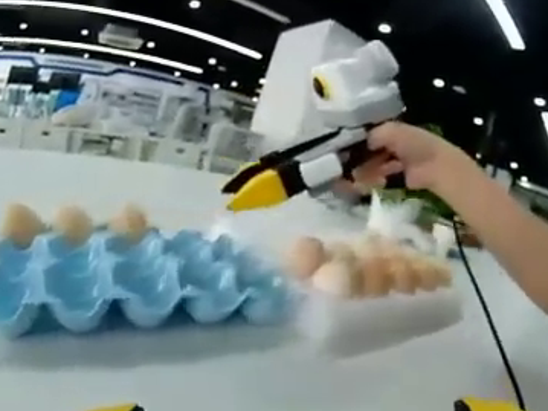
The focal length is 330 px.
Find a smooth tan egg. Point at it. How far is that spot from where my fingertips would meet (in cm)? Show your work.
Where the fingertips would meet: at (286, 380), depth ≈ 12.4 cm
Smooth tan egg: at (335, 281), depth ≈ 26.9 cm
Forward = object depth - fingertip depth = 26.9 - 12.4 = 14.5 cm
Right of the fingertips ≈ 3.8 cm
Down from the fingertips ≈ -2.8 cm
Straight-line distance = sqrt(forward^2 + right^2 + down^2) = sqrt(14.5^2 + 3.8^2 + (-2.8)^2) = 15.2 cm
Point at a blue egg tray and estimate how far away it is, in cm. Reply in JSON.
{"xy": [107, 281], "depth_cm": 18.2}
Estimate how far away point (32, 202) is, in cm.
34.9
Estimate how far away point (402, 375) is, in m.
0.238
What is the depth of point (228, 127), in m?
2.931
